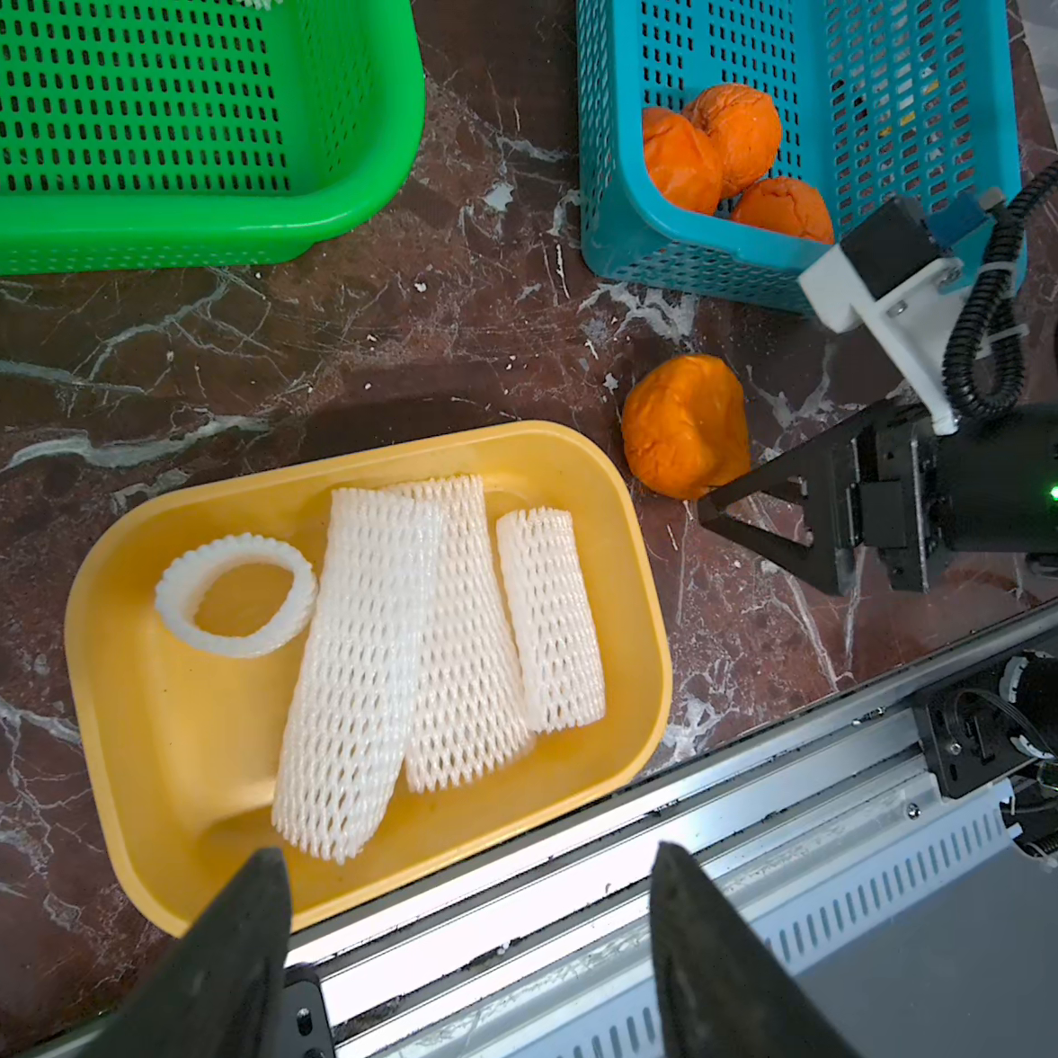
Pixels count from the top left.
Input: Along the viewing direction, how far away is the slotted blue basket? Use a full sentence.
Output: The slotted blue basket appears at a camera distance of 40.4 cm.
Input: At what distance from the camera does the orange @ [682, 421] appear? Tell me briefly.
Output: The orange @ [682, 421] is at a depth of 32.7 cm.
Input: What's the as-the-crow-flies distance from the orange @ [682, 421] to the slotted blue basket @ [886, 80]? Use a full sentence.
Output: The real-world distance between the orange @ [682, 421] and the slotted blue basket @ [886, 80] is approximately 29.1 cm.
Input: Does the orange @ [682, 421] measure less than 3 cm from side to side? Write 1 for yes and 0 for no.
Output: 0
